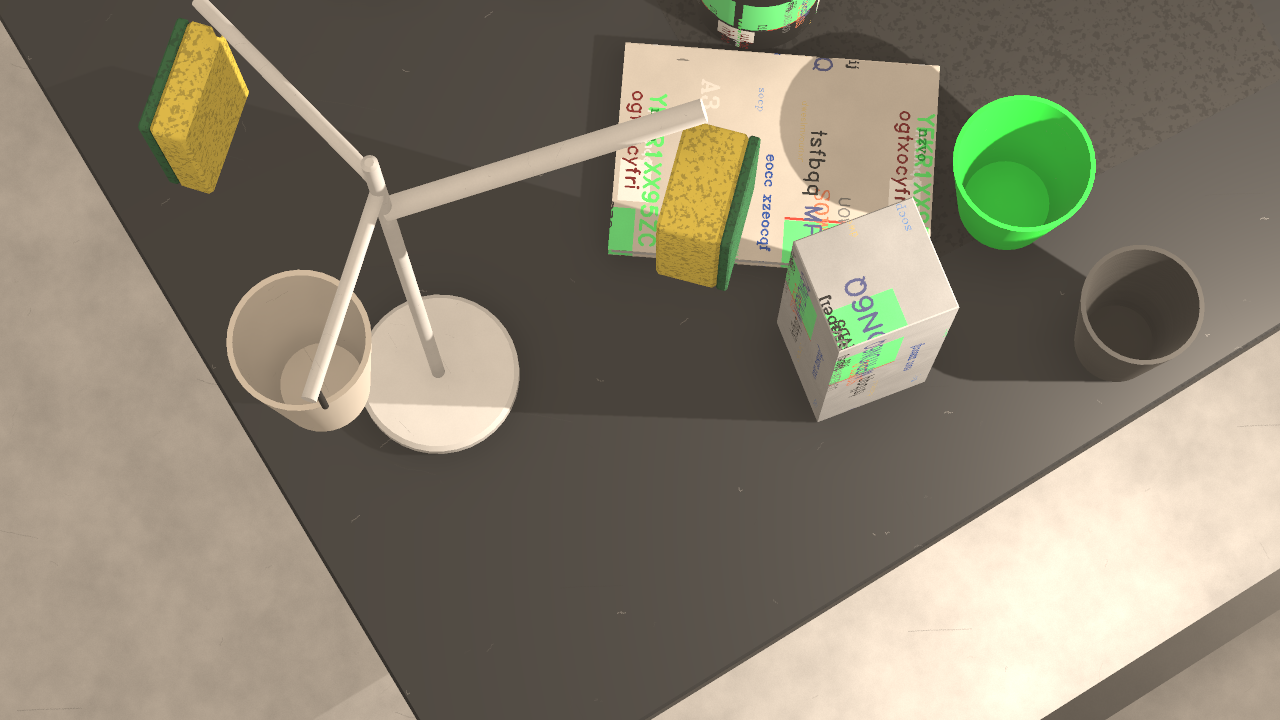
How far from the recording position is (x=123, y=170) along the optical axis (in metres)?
1.82

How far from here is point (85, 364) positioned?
95.77 inches

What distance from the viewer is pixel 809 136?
1808mm

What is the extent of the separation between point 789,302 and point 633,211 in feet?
0.49

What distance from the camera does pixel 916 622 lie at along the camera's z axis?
7.809ft

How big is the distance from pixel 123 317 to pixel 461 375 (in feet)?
2.48

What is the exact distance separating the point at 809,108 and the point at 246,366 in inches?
21.03

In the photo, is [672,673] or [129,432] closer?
[672,673]

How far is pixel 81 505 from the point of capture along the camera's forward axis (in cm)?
240.4

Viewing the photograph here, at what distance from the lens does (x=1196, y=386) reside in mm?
2427

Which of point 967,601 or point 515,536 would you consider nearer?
point 515,536

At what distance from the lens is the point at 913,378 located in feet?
5.76

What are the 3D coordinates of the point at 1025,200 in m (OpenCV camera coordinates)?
(0.255, -0.106, 1.807)

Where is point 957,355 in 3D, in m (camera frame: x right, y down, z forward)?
(0.208, -0.003, 1.788)

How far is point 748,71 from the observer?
5.966 feet

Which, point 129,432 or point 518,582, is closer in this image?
point 518,582

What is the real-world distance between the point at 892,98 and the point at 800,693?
2.366ft
